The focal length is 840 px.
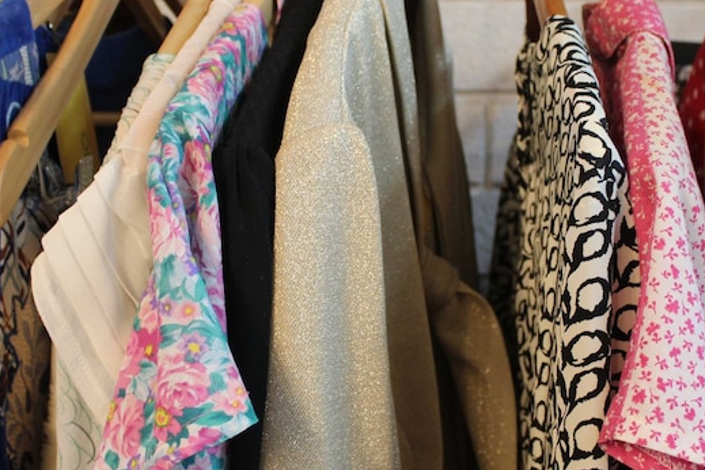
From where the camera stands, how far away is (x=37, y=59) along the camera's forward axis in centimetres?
56

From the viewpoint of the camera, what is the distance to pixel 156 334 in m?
0.41

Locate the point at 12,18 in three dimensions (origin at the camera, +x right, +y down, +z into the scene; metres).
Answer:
(-0.21, -0.13, 0.53)

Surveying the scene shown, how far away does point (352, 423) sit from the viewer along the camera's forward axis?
1.52 ft

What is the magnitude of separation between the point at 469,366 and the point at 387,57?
0.23 meters

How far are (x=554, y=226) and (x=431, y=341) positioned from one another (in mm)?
120

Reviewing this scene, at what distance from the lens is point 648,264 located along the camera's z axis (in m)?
0.42

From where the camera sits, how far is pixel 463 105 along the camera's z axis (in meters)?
0.94

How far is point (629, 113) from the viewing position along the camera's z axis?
0.50 metres

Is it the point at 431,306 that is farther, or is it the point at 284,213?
the point at 431,306

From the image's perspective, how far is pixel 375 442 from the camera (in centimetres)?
47

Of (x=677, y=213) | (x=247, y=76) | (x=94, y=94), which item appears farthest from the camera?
(x=94, y=94)

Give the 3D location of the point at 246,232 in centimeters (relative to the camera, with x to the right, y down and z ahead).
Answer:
(-6, 0, 44)

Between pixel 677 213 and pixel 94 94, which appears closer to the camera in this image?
pixel 677 213

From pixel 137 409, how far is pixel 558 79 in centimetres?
31

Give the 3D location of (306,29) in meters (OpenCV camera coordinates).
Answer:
(-0.03, -0.13, 0.54)

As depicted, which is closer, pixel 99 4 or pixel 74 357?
pixel 74 357

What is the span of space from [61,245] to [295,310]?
0.12m

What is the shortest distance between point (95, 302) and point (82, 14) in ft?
0.79

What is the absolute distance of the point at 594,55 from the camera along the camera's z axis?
0.62m

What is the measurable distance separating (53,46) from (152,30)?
0.15 m

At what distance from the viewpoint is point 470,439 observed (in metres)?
0.63

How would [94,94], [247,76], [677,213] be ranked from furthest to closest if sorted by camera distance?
[94,94] > [247,76] > [677,213]
